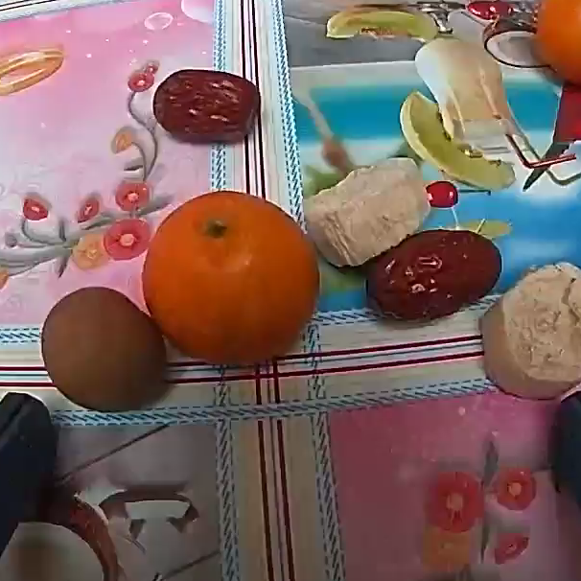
Q1. With col = 1 - int(2 * x / width), which index would the round brown fruit at column 104, row 349 get, column 0 or column 1?
A: column 1
B: column 0
A1. A: column 1

Q2. Does nudging the red date on its right side, as the camera sees it, move it closer or farther, relative to the round brown fruit at column 104, row 349?
A: closer
B: farther
A2. A: closer

